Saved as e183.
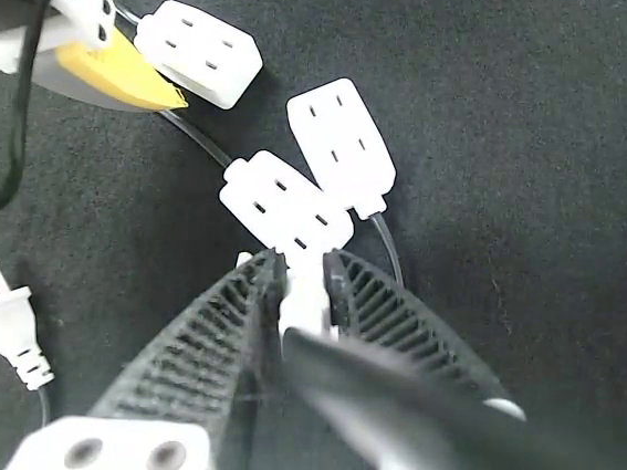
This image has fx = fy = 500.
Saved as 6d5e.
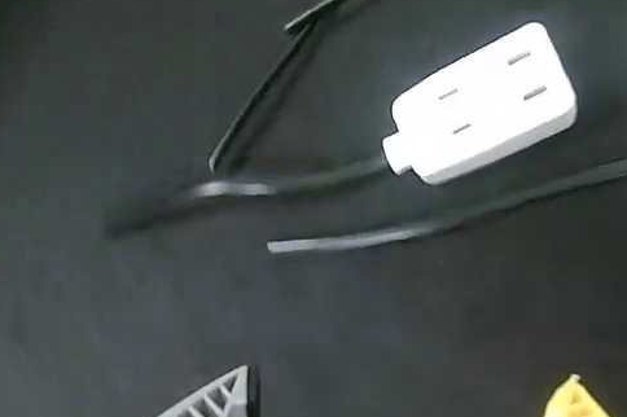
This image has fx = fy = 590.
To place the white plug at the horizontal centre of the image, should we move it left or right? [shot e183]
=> right
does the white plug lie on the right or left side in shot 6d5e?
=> right
